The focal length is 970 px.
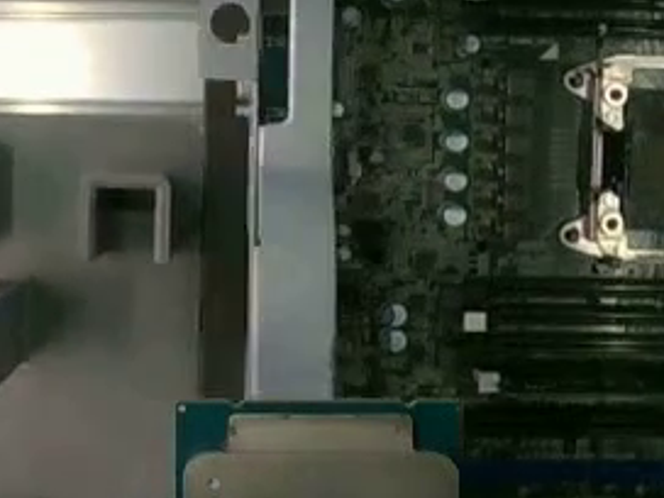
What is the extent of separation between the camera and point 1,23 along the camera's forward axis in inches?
13.73

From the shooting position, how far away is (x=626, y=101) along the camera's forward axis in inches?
13.97

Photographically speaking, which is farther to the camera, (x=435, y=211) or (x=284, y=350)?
(x=435, y=211)

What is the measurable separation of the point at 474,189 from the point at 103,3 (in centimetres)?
15.4

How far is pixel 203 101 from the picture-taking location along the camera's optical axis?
358 millimetres

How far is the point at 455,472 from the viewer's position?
15.2 cm

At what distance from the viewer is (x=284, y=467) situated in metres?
0.149

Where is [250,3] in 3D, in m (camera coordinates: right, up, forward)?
(-0.018, 0.054, 0.209)

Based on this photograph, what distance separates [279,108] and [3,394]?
20.3 cm

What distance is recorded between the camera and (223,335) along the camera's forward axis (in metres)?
0.357

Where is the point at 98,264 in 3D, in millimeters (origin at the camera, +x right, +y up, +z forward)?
(-87, -6, 357)

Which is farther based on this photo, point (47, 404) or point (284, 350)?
point (47, 404)

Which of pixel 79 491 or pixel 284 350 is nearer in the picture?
pixel 284 350

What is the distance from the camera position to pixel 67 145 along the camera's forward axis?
35.2cm

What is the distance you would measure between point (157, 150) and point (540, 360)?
0.161 meters

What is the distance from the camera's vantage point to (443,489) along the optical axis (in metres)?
0.151

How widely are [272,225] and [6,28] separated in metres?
0.199
